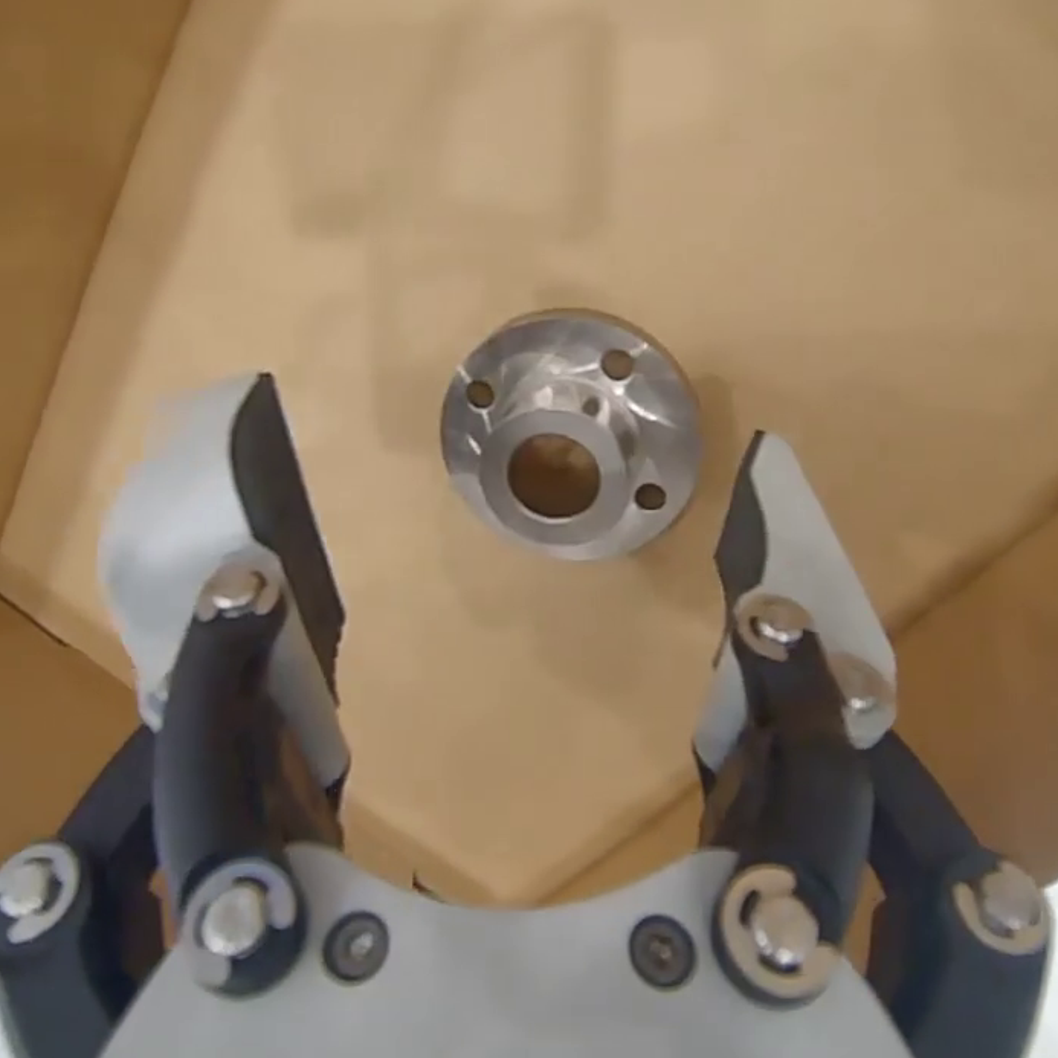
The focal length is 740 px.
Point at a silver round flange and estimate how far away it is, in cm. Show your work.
Position in the image: (571, 457)
Endpoints: (441, 435), (699, 435)
Apparent span = 699 - 441 = 258 px
True span: about 5.1 cm
Depth = focal length * true span / apparent span = 740 * 5.1 / 258 = 14.6 cm
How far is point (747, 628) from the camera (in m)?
0.09
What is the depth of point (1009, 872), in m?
0.07
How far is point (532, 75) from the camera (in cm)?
13.2
